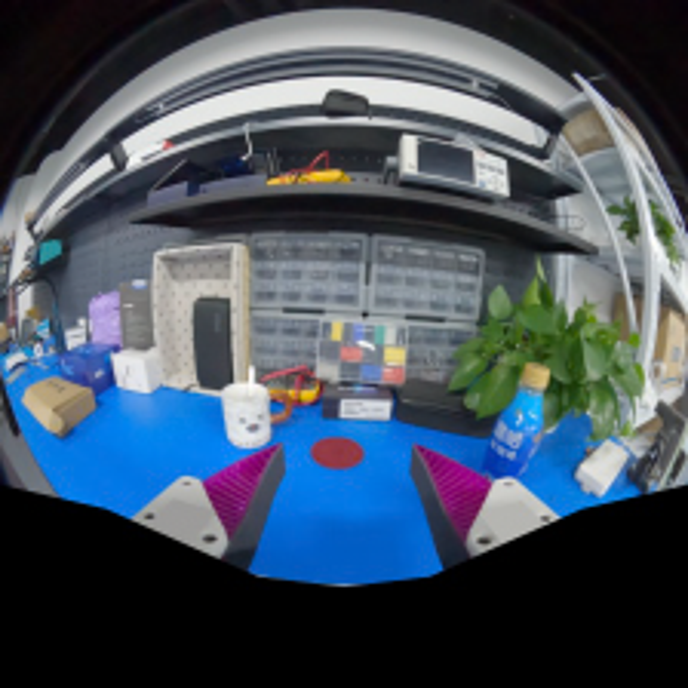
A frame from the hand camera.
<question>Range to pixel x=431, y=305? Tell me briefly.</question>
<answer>Maybe 601 millimetres.</answer>
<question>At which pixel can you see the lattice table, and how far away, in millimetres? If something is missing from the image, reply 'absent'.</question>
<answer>absent</answer>
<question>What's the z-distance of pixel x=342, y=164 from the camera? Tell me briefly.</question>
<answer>640 millimetres or so.</answer>
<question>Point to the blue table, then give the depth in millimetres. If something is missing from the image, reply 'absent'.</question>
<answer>x=339, y=523, 280 millimetres</answer>
